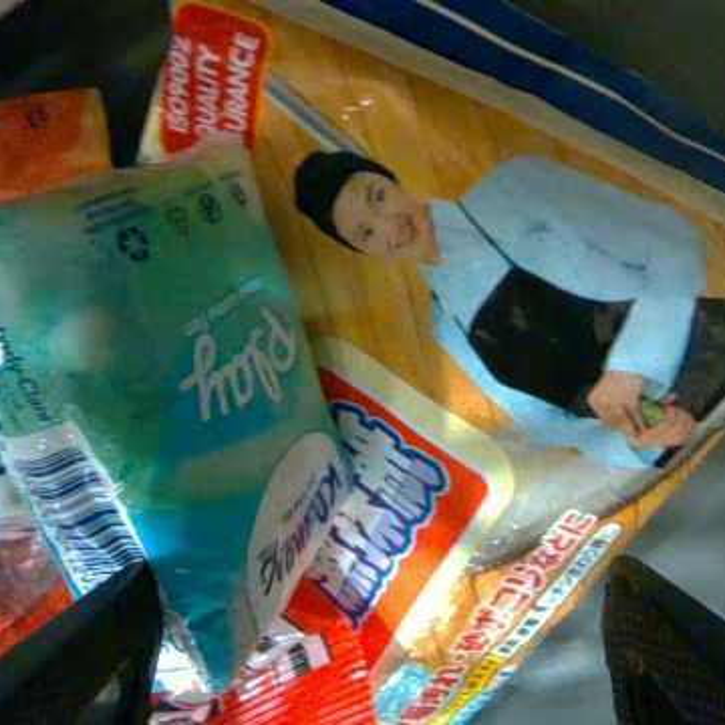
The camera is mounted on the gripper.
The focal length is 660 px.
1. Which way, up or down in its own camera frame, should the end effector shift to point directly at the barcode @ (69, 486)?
Up.
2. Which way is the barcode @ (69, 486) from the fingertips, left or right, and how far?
Left 4.1 cm.
